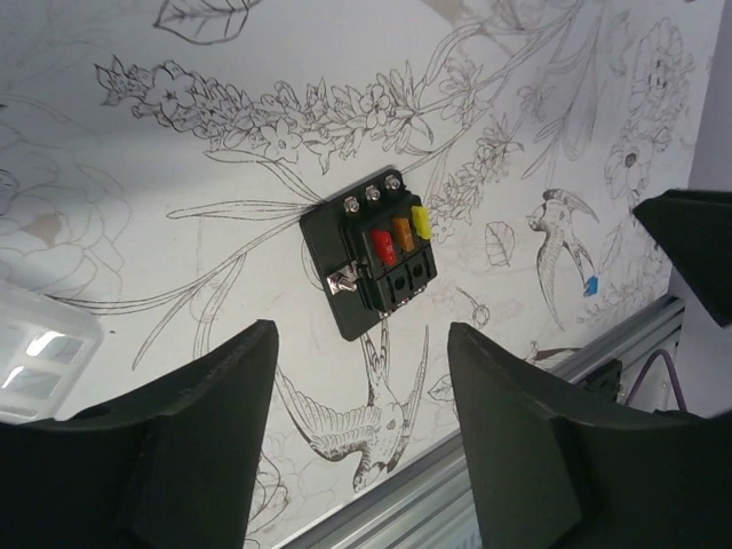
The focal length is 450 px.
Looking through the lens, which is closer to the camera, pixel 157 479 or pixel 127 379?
pixel 157 479

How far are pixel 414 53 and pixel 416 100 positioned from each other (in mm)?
25

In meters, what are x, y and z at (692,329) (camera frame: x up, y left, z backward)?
(-0.082, -0.493, -0.671)

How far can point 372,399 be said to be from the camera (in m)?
0.307

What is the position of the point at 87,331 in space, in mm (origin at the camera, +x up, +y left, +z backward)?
(-22, 110, -175)

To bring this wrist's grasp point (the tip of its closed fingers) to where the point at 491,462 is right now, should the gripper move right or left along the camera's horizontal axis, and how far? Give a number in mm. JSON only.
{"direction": "right", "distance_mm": 34}

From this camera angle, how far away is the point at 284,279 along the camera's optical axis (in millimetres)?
241

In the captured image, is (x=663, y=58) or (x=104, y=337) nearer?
(x=104, y=337)

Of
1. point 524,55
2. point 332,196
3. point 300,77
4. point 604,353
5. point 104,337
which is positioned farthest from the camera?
point 604,353

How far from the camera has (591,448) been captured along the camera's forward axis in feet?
0.181

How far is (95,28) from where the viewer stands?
16.5cm

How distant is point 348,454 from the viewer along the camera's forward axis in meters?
0.307

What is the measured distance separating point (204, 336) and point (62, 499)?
0.580 feet

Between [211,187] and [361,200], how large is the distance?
83 millimetres

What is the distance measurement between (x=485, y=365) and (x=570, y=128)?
1.091 ft

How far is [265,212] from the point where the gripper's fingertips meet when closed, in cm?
10.1

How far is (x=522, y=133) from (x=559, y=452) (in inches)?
12.25

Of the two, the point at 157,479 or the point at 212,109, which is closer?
the point at 157,479

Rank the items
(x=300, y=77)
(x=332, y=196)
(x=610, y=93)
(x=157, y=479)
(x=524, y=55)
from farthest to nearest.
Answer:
(x=610, y=93) → (x=524, y=55) → (x=332, y=196) → (x=300, y=77) → (x=157, y=479)

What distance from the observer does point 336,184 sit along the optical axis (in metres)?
0.246

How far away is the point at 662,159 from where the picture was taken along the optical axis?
492mm

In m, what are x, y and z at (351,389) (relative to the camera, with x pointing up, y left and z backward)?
(-0.074, 0.010, -0.293)

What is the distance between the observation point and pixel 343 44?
22.7cm

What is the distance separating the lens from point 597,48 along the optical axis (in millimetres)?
363

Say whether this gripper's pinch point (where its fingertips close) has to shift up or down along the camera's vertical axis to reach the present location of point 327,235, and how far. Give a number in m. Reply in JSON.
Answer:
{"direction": "up", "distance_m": 0.040}

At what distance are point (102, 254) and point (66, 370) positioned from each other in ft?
0.158

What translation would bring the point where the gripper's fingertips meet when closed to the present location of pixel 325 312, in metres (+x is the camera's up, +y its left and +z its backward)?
(-0.004, 0.018, -0.114)
